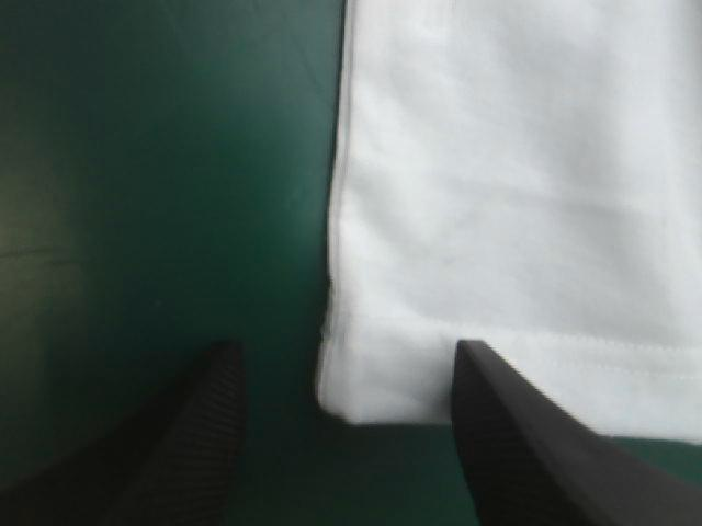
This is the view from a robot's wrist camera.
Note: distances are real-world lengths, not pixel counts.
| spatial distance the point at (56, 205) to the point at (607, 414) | 13.5 cm |
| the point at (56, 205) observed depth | 10.8 cm |
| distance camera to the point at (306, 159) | 11.6 cm |
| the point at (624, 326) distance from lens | 13.5 cm |
